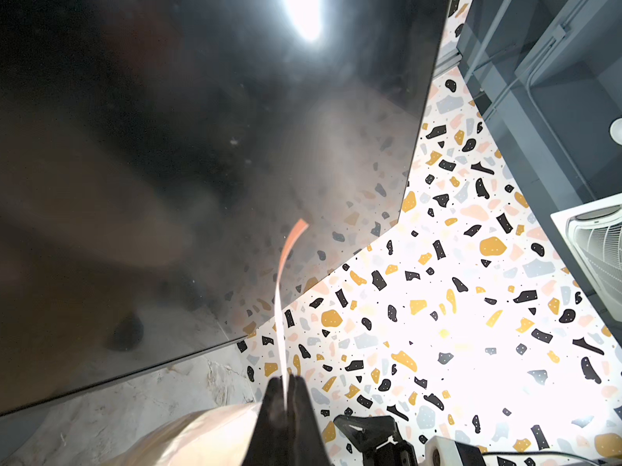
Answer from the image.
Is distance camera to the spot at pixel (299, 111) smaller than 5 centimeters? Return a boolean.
false
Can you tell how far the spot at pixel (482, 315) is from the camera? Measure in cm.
73.4
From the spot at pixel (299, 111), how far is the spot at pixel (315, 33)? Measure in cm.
2.8
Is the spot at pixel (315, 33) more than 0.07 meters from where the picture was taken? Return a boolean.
true
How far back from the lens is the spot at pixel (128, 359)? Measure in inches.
8.7
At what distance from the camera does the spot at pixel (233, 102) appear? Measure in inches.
3.6
